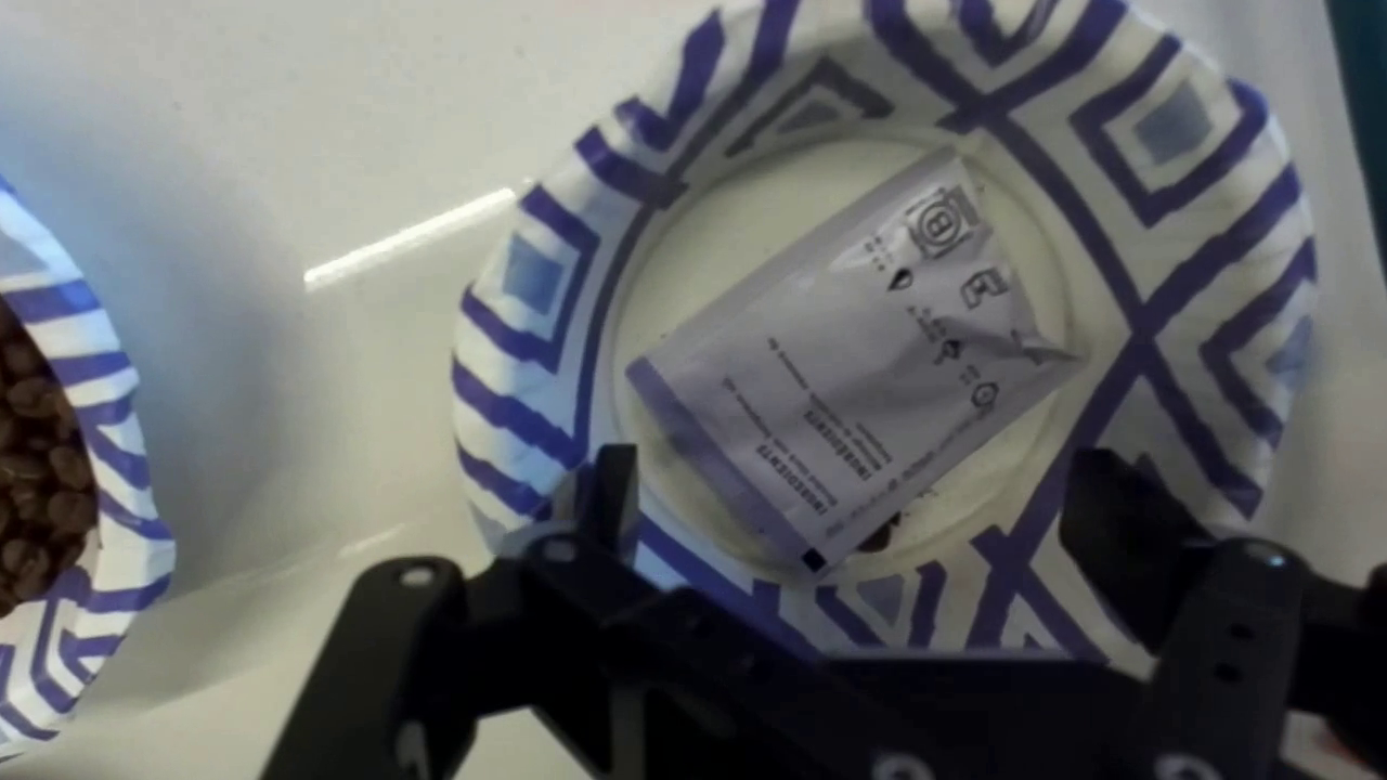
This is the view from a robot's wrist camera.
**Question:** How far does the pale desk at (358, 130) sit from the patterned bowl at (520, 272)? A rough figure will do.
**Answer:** About 2 inches.

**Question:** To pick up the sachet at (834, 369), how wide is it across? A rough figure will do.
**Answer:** About 3 inches.

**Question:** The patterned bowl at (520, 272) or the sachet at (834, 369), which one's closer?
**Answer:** The patterned bowl.

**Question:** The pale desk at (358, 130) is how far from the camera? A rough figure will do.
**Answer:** About 6 inches.

